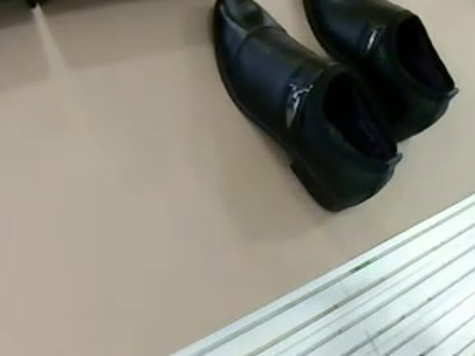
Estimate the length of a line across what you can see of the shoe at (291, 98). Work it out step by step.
True size ≈ 10.4 cm
Endpoints: (258, 127), (335, 63)
Size in the image = √((335 − 258)² + (127 − 63)²) = 100 px
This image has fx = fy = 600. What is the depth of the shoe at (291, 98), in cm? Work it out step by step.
Distance from the camera = focal length × true size ÷ size in the image = 600 × 10.4 ÷ 100 = 62.4 cm
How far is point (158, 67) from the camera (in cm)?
58.7
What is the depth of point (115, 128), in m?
0.544
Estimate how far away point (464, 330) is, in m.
0.865
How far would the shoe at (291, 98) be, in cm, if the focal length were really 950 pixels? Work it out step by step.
Distance from the camera = focal length × true size ÷ size in the image = 950 × 10.4 ÷ 100 = 98.8 cm
